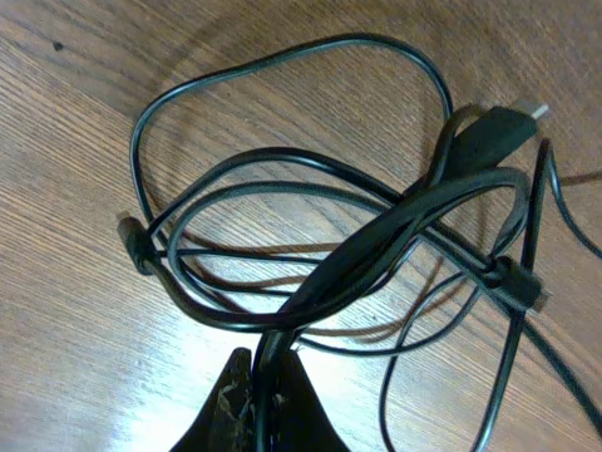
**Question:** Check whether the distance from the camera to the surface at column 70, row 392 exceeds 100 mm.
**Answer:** yep

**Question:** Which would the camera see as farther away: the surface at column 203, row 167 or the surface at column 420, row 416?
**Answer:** the surface at column 420, row 416

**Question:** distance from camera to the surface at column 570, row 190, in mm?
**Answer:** 208 mm

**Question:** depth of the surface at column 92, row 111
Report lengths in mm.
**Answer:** 149 mm

